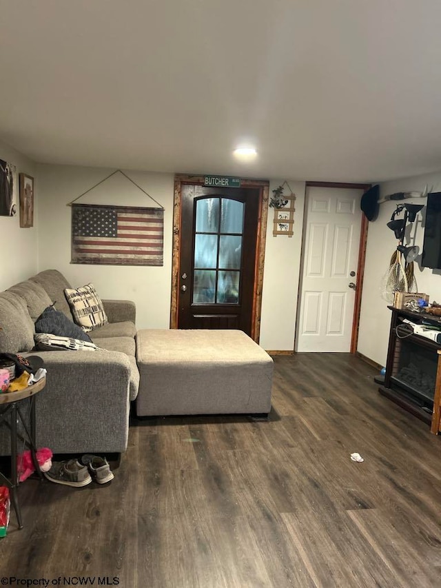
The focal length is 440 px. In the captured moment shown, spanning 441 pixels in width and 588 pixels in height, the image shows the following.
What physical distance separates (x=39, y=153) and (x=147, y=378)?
234 centimetres

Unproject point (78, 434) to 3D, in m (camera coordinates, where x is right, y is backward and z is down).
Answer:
(-0.85, -2.67, 0.84)

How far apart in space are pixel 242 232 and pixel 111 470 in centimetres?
325

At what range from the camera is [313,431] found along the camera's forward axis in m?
3.36

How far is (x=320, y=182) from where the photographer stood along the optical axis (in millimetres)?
5289

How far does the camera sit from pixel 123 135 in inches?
122

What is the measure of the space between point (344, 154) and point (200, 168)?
5.36 feet

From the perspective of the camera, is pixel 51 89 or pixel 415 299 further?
pixel 415 299

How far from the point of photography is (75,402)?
262 cm

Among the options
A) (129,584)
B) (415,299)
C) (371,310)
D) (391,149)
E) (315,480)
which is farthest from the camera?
(371,310)

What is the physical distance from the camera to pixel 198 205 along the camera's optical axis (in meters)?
5.12

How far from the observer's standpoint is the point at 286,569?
1952 mm

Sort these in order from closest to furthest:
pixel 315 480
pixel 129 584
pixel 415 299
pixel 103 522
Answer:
pixel 129 584, pixel 103 522, pixel 315 480, pixel 415 299

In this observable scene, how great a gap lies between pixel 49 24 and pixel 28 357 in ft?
5.61

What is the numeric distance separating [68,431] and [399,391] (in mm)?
2945

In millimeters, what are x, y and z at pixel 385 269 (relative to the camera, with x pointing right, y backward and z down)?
(1869, -5039, -273)

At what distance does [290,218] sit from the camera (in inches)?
208

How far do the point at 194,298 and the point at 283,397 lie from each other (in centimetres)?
174

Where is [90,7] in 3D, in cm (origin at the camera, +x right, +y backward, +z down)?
(-38, -130, -84)

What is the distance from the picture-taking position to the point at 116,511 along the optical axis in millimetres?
2293

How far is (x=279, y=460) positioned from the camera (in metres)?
2.91

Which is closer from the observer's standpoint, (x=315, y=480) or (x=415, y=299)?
(x=315, y=480)
